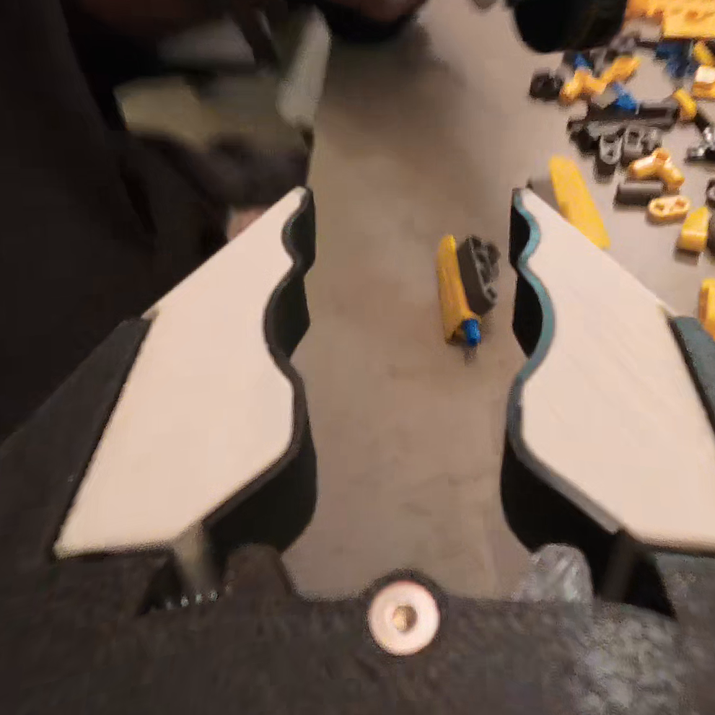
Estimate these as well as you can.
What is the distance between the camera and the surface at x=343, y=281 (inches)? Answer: The depth is 8.2 in.
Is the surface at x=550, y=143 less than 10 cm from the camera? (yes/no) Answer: No.
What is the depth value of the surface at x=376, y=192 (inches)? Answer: I'd say 8.9 in.
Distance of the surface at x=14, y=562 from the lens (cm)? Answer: Close to 6.9 cm.
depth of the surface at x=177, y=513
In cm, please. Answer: Somewhere near 7.2 cm.
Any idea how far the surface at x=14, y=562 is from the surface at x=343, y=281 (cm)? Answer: Straight line: 15.2 cm.
